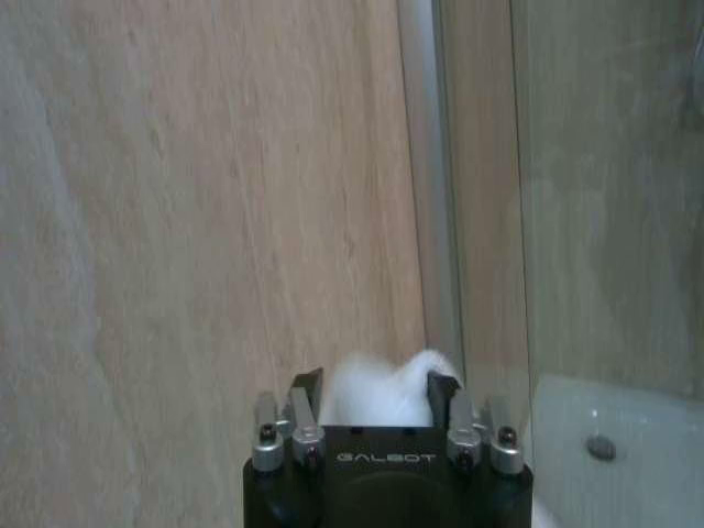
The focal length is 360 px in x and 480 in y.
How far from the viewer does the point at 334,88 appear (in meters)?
0.292

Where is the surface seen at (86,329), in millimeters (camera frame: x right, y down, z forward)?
(-123, 21, 159)

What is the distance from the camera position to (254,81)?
22.9cm

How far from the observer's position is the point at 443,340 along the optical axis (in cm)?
42.5

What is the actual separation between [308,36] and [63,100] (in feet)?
0.542

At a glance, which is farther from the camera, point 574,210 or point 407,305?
point 574,210

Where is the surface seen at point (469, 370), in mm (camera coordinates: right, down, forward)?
(137, 96, 440)

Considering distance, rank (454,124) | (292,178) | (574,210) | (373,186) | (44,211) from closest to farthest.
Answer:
(44,211), (292,178), (373,186), (454,124), (574,210)

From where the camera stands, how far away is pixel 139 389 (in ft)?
0.578

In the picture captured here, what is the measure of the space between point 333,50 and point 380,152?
8.5cm

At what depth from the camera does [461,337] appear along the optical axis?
0.428 m

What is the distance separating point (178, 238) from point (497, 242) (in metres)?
0.340

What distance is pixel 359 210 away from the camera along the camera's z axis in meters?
0.321

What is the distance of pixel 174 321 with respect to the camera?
190 mm

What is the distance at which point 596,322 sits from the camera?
0.470 meters

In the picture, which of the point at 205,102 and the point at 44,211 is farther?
the point at 205,102

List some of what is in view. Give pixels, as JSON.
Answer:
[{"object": "towel", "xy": [384, 369]}]

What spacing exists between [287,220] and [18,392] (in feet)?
0.504
